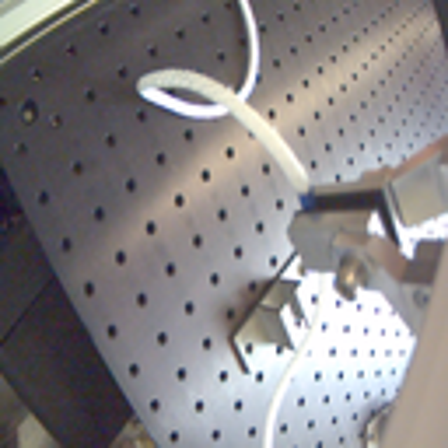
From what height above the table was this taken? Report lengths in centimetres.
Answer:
~21.8 centimetres
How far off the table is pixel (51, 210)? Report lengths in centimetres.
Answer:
~0.0 centimetres
